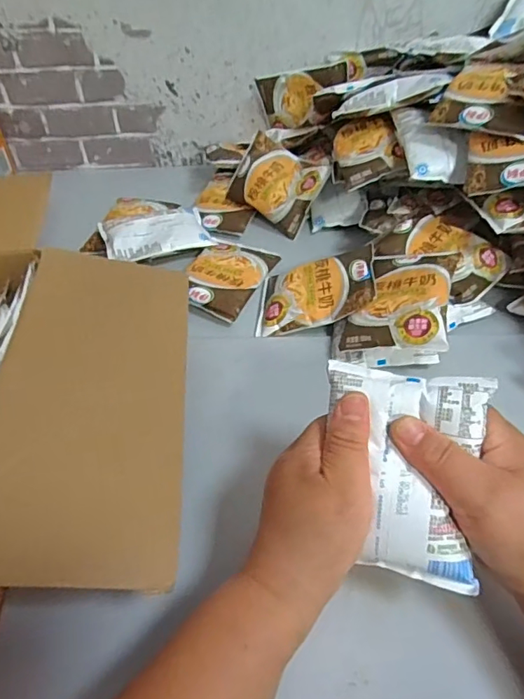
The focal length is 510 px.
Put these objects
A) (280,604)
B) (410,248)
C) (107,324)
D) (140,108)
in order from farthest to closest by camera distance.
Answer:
(140,108)
(410,248)
(107,324)
(280,604)

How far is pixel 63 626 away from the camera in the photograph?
34.6cm

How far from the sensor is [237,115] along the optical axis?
760 millimetres

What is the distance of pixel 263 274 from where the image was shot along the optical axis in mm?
585

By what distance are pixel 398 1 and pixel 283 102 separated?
0.186 m

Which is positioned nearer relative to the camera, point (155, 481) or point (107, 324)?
point (155, 481)

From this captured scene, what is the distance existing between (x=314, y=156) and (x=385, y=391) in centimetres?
44.8

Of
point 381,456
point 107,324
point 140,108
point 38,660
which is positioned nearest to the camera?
point 381,456

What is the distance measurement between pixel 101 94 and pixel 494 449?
28.59 inches

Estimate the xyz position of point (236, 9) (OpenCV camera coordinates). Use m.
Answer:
(-0.033, -0.443, 0.664)

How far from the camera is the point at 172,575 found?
0.299 m

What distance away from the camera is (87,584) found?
0.929 feet

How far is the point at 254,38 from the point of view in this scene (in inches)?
27.11

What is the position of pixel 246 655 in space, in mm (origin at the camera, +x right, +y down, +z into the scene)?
(-8, 154, 257)

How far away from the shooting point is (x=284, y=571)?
276mm

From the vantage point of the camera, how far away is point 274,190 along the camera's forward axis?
653 millimetres

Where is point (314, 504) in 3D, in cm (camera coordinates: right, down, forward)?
(2.9, 8.5, 28.0)

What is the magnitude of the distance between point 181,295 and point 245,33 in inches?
17.13

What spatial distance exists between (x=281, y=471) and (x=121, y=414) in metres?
0.135

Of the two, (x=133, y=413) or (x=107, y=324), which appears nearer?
(x=133, y=413)

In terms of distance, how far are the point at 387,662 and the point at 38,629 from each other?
0.232m

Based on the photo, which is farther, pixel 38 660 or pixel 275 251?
pixel 275 251

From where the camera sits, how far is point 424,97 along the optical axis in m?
0.546
